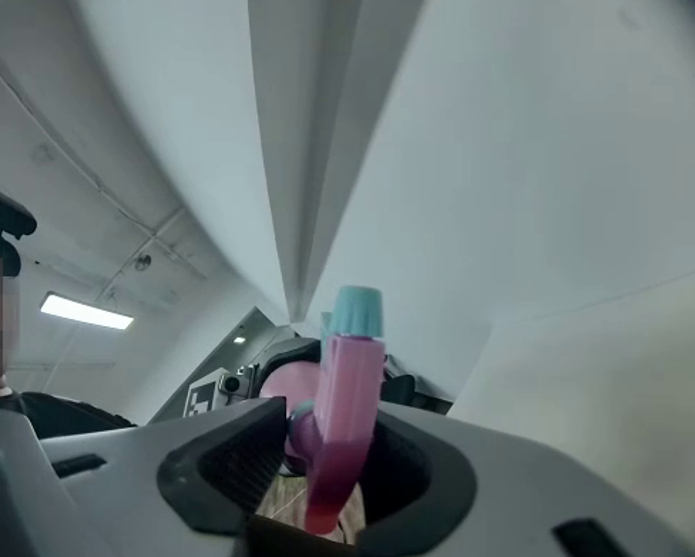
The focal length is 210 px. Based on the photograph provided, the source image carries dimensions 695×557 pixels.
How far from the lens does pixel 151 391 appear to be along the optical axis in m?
2.459

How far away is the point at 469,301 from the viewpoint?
0.589 meters

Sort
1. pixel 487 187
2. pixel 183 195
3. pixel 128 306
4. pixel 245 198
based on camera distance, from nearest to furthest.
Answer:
pixel 487 187, pixel 245 198, pixel 183 195, pixel 128 306

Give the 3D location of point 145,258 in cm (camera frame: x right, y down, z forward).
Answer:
(-200.2, -24.6, 160.6)

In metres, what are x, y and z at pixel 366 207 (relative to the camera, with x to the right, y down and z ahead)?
(0.056, -0.199, 0.597)

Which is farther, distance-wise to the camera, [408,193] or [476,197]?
[408,193]

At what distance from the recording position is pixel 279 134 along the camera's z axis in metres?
0.402

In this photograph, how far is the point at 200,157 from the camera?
61.6 centimetres

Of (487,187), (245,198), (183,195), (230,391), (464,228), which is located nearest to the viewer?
(230,391)

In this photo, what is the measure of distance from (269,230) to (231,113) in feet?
1.336

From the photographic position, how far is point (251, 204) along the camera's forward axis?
0.647m

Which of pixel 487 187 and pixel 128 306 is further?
pixel 128 306

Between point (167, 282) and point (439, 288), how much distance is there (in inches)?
140.94

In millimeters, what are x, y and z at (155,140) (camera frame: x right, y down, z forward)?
(-995, -788, 787)

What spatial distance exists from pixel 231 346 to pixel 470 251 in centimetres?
697.8

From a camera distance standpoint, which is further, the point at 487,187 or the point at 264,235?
the point at 264,235

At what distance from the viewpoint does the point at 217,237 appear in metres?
1.742

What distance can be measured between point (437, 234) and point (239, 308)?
3.375m

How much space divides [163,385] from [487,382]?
4281mm

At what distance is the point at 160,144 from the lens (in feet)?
2.614

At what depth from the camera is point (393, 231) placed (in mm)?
598

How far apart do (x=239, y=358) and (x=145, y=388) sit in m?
3.439

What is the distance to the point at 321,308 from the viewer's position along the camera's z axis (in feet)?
6.071
